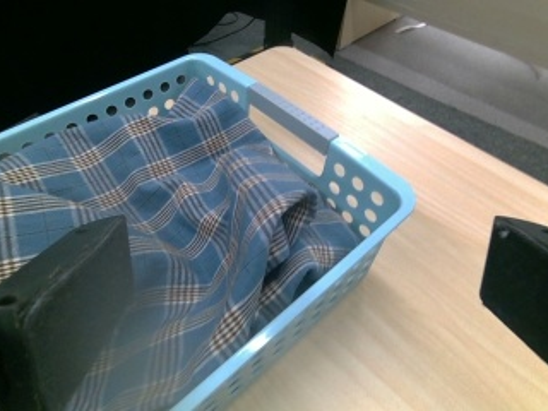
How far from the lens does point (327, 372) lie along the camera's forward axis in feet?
0.73

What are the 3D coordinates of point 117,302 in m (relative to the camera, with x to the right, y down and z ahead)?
(-0.031, 0.019, 0.074)

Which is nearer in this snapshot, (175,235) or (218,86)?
(175,235)

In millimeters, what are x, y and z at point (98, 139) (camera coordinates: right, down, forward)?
(-121, -45, 255)

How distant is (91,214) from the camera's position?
201 mm

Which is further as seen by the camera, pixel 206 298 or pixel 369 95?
pixel 369 95

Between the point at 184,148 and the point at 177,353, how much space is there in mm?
144

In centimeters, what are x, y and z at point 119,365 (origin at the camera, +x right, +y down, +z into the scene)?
(-7.8, 8.0, 18.5)

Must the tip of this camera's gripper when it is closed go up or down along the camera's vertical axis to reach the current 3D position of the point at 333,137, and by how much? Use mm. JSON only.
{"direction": "up", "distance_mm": 48}

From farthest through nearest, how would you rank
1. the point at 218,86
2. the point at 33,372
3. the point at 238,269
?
the point at 218,86 > the point at 238,269 > the point at 33,372

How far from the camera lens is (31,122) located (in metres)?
0.24

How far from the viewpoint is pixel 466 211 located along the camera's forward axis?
30.0 centimetres

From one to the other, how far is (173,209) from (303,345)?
121 millimetres

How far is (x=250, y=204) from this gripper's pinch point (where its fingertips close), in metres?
0.08

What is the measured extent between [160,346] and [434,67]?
5.703 feet

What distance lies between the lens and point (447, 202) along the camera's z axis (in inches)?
12.04

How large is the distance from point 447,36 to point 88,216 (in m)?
2.00

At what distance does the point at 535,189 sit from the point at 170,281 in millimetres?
306

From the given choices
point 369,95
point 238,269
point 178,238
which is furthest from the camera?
point 369,95

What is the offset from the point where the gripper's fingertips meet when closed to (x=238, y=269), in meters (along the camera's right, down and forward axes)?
(-0.024, 0.023, 0.058)

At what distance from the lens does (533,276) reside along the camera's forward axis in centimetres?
7.8

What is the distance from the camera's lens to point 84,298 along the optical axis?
62mm

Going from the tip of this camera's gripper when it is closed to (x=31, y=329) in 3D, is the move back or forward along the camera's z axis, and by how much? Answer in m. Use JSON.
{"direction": "back", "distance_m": 0.063}

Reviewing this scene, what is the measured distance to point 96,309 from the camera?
66 mm

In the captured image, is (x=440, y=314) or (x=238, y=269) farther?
(x=440, y=314)

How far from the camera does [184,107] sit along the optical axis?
282 mm

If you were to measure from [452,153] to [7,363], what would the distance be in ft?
1.19
